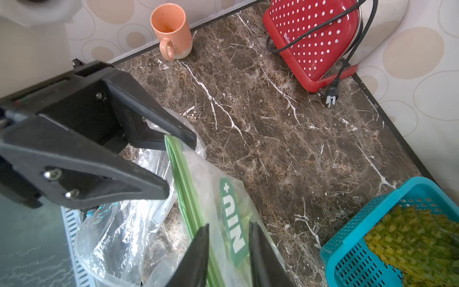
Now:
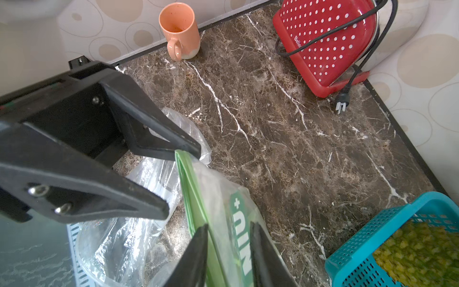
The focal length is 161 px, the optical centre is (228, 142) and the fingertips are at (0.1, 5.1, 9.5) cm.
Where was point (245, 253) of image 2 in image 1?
[235, 233]
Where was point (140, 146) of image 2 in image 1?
[140, 139]
